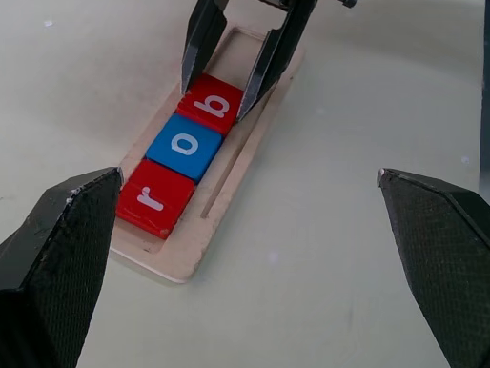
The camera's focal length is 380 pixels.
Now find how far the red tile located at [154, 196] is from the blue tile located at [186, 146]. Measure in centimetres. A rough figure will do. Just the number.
3

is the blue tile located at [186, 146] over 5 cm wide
No.

